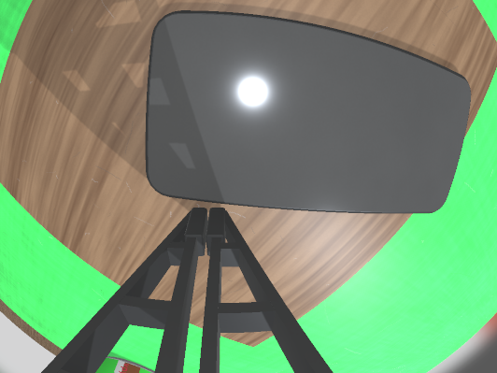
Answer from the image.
What's the vertical misalignment between the gripper heading and the phone at column 298, row 117, seen in the wrist cam?
=> Up 0.045 meters.
If the end effector should aim straight at the spot at pixel column 145, row 9, what in-plane move is needed?
=> Left 0.027 meters; up 0.092 meters.
For the tool to point directly at the spot at pixel column 295, row 1, does it move up or down in the camera picture?
=> Up.
Question for the scene: gripper goes 0.021 meters ahead in its facing direction — is the spot at pixel column 145, row 9 still beyond it? (Y/N)
=> N.
What is the depth value of the phone at column 298, row 117?
=> Around 0.088 meters.
how far is the spot at pixel column 295, row 1 in front of gripper along the direction its pointing
=> Around 0.006 meters.
